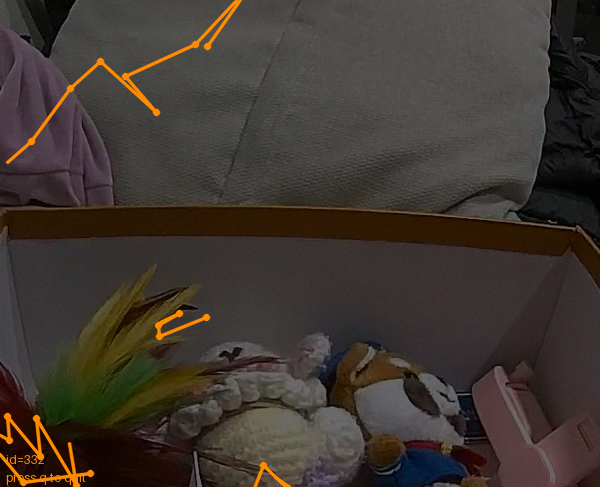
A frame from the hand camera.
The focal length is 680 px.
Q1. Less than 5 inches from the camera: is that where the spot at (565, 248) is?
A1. No

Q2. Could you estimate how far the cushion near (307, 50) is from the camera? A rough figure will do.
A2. 19 inches

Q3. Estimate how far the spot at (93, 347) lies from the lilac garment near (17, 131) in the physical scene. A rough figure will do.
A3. 9 inches

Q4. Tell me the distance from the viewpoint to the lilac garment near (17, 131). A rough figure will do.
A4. 16 inches

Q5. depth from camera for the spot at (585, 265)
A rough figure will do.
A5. 12 inches

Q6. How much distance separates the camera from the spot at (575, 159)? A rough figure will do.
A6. 23 inches

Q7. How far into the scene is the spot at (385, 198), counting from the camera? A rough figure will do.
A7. 18 inches

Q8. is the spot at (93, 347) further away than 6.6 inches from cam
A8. Yes

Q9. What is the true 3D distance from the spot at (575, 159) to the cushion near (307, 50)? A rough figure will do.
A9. 11 inches

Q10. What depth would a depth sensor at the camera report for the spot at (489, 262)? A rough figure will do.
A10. 12 inches

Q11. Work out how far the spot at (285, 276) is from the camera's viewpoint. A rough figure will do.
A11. 12 inches

